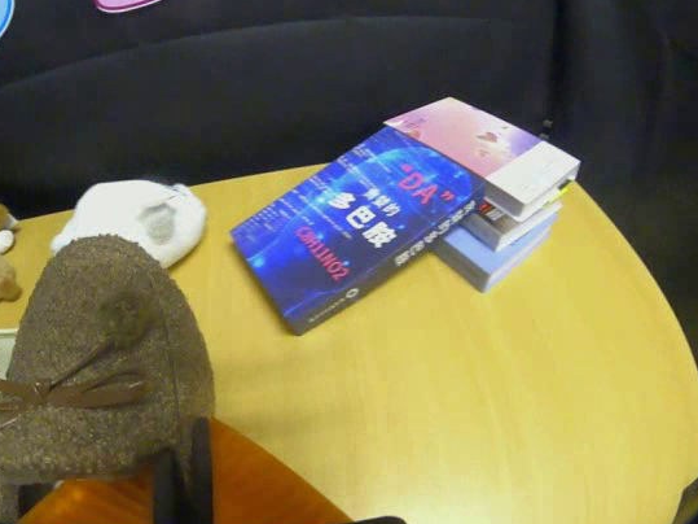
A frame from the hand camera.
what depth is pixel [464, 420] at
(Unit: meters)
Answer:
0.372 m
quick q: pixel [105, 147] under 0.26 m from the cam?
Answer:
no
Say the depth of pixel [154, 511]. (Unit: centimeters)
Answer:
7.7 cm
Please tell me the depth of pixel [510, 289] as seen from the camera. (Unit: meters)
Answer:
0.478 m
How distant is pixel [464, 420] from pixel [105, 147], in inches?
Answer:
26.4 in
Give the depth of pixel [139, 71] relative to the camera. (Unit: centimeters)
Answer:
50.8 cm
